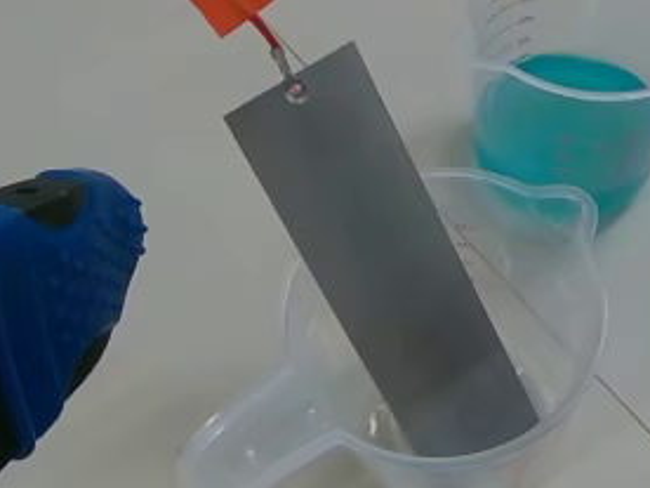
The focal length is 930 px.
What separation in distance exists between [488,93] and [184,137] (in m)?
0.14

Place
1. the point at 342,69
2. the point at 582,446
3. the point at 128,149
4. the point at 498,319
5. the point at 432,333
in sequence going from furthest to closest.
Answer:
the point at 128,149 → the point at 498,319 → the point at 582,446 → the point at 432,333 → the point at 342,69

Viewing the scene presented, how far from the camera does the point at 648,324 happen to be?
1.136ft

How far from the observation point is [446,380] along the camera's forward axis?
0.30 m

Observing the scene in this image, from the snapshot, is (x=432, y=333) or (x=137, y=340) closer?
(x=432, y=333)

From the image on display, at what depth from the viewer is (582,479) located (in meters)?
0.32

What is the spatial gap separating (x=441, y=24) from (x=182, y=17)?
129 millimetres

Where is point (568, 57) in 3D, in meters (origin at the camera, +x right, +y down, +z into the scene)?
(0.106, -0.081, 0.390)

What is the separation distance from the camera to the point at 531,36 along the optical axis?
0.39m

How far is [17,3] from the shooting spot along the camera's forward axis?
1.574 ft

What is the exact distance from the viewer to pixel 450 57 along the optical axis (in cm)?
43.5

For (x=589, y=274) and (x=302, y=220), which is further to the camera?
(x=589, y=274)

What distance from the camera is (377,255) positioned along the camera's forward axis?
0.29 meters

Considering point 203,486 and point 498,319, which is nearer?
point 203,486

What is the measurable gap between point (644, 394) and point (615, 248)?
0.06 meters

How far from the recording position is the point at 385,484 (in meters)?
0.33

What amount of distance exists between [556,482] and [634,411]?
39mm

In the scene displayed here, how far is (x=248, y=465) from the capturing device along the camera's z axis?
321mm

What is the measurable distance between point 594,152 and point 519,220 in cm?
4.5

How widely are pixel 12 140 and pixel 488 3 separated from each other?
220 millimetres

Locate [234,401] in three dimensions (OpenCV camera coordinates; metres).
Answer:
(-0.032, 0.057, 0.348)

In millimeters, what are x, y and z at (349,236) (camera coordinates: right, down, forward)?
(8, -2, 282)

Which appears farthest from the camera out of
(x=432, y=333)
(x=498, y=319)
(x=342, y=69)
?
(x=498, y=319)
